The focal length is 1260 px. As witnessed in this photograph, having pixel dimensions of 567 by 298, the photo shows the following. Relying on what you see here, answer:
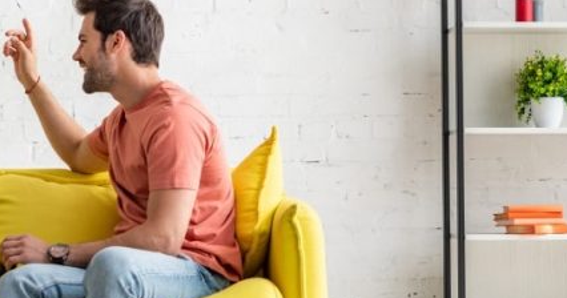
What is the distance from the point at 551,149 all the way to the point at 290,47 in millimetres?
1044

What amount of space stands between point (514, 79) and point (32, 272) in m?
2.52

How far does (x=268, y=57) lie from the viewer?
458 centimetres

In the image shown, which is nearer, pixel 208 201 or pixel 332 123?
pixel 208 201

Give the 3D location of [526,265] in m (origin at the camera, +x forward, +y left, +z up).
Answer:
(4.71, -0.89, -0.43)

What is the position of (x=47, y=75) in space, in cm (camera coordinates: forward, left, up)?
(445, 84, 26)

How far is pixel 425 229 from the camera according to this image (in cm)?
466

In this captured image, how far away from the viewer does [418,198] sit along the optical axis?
183 inches

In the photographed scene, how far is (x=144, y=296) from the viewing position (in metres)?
2.66

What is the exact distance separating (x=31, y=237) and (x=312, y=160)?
1.87 meters

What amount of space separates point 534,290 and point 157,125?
2.30 metres

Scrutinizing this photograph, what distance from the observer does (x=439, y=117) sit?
15.3ft

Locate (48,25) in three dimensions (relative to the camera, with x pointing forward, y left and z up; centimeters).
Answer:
(447, 84, 44)

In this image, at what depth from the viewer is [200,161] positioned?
284 centimetres

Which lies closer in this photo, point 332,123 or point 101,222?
point 101,222

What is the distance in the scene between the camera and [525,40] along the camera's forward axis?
4.71 meters

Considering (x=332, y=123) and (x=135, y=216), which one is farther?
(x=332, y=123)

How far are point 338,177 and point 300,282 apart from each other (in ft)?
5.91

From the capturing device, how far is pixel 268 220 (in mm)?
3059

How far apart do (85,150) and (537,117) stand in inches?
73.9

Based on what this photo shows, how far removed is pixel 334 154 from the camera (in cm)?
460
